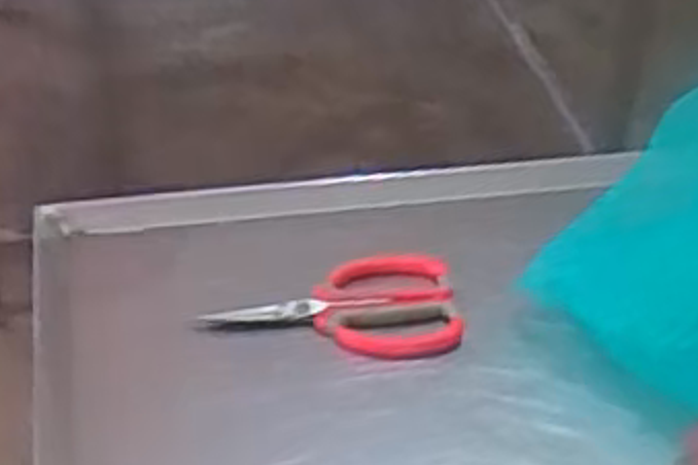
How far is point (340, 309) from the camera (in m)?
0.665
